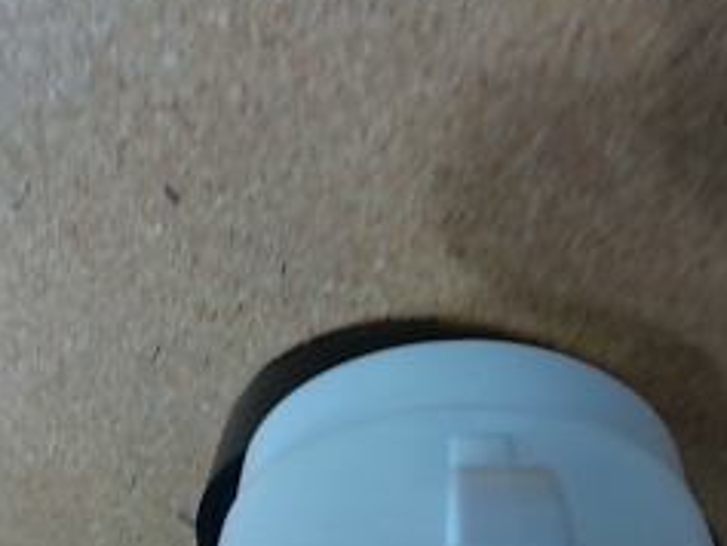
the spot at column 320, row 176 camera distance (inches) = 8.0
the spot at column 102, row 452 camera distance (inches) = 10.8
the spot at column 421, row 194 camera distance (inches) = 8.0
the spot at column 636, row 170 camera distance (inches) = 7.5
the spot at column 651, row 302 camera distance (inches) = 8.3
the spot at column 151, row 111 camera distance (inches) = 7.8
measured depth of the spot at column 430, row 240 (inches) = 8.2
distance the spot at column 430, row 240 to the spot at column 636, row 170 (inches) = 1.8
